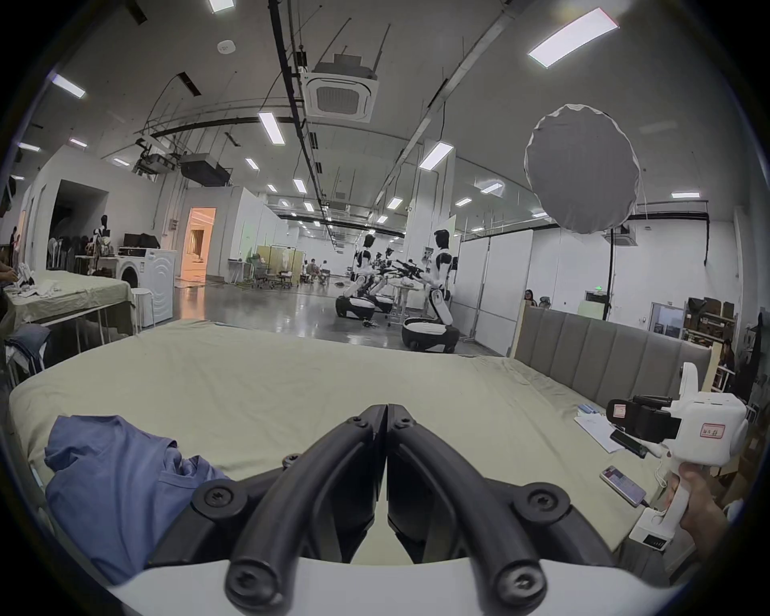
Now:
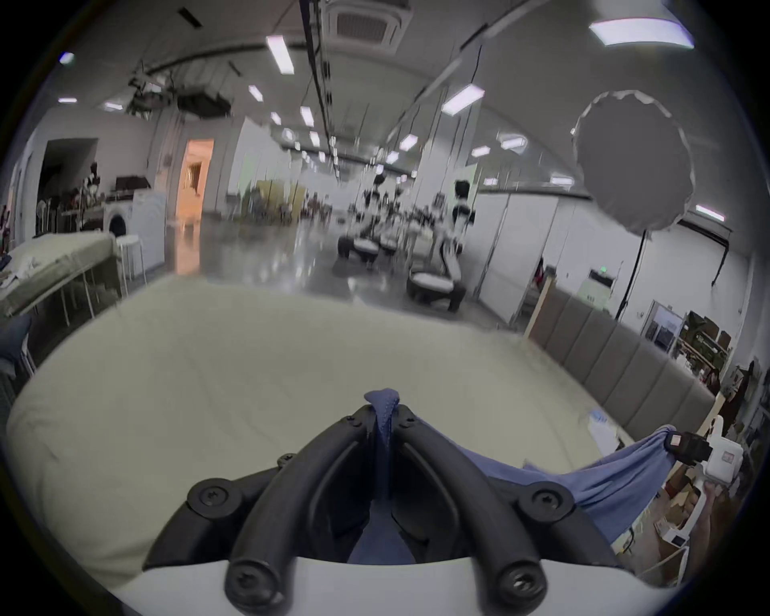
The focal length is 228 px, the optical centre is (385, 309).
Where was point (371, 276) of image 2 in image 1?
[369, 331]
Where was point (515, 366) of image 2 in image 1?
[496, 380]
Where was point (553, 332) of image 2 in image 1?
[535, 347]
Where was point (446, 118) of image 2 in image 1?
[425, 174]
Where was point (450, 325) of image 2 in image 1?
[435, 354]
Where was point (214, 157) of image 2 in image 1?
[216, 224]
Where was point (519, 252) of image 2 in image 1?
[506, 288]
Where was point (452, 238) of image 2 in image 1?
[438, 285]
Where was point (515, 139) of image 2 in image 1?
[493, 184]
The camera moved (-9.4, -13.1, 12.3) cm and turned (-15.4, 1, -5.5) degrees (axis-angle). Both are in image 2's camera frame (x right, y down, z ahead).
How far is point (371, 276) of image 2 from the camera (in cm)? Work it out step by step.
In image 1: (369, 331)
Lens distortion: small
With the camera's turn undone = (369, 331) rotated by (15.4, -1, 5.5) degrees = (366, 267)
Parallax in y = 267 − 276 = -9 px, too small to triangulate
Depth by eye ≈ 328.3 cm
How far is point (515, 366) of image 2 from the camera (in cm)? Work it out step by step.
In image 1: (496, 380)
Lens distortion: too large to triangulate
Depth by eye ≈ 83.9 cm
